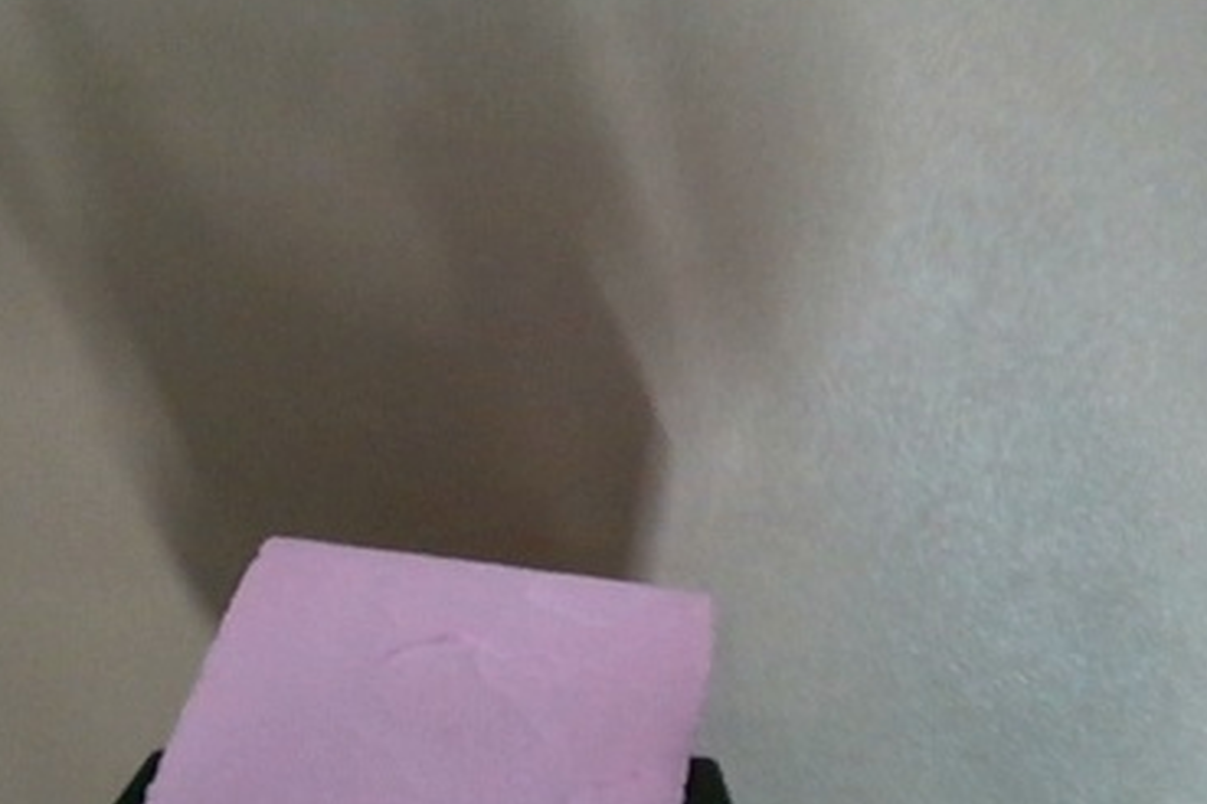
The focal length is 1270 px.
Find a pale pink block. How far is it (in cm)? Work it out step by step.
Position in the image: (475, 727)
Endpoints: (198, 683), (685, 765)
Apparent span = sqrt((685 - 198)^2 + (765 - 683)^2) = 494 px
Physical span ≈ 5.3 cm
Distance from the camera = focal length * physical span / apparent span = 1270 * 5.3 / 494 = 13.6 cm
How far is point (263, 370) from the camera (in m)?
0.200
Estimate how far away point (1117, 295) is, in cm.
17.6
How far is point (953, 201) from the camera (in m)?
0.174
